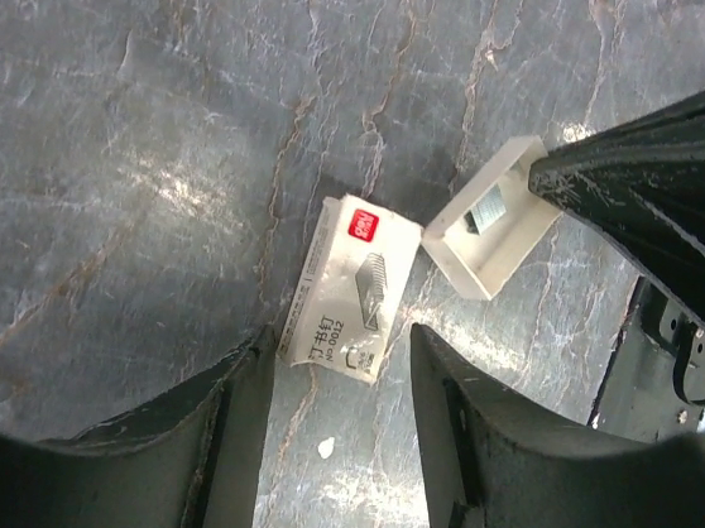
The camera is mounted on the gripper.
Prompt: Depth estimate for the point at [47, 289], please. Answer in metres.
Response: 0.120

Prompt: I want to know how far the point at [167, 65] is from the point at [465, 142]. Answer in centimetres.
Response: 11.0

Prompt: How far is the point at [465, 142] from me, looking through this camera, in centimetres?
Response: 19.0

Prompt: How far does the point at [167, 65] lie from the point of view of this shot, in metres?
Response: 0.130

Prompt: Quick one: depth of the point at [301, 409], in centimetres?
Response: 16.1

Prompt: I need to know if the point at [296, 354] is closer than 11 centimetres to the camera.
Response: No.

